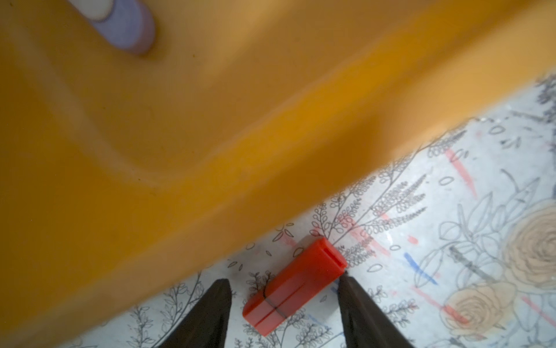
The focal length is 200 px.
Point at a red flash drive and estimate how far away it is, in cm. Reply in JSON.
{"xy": [319, 265], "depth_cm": 8.7}
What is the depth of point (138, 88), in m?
0.080
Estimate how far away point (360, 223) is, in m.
0.087
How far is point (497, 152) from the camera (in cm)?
7.6
